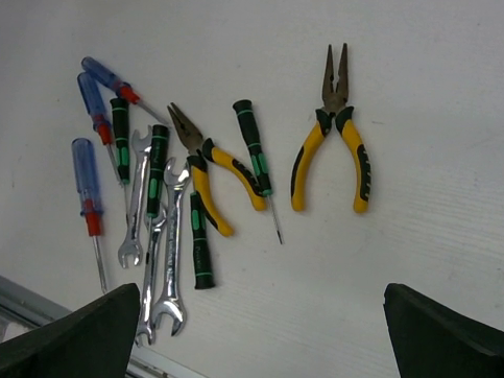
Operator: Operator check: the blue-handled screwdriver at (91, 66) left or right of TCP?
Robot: left
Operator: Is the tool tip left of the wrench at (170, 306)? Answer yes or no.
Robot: no
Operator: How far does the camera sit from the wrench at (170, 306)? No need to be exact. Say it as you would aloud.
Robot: four hundred fourteen millimetres
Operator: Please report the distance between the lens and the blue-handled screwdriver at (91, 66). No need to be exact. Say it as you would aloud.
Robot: four hundred eighty-four millimetres
